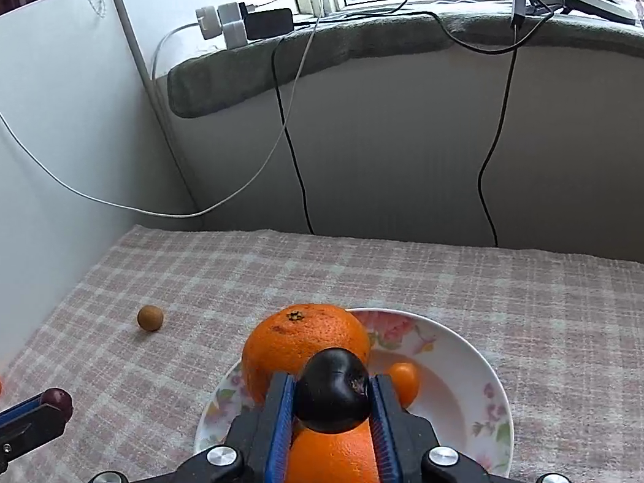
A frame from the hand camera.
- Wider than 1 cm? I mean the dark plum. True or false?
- true
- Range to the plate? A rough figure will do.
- about 20 cm
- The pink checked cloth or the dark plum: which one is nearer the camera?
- the dark plum
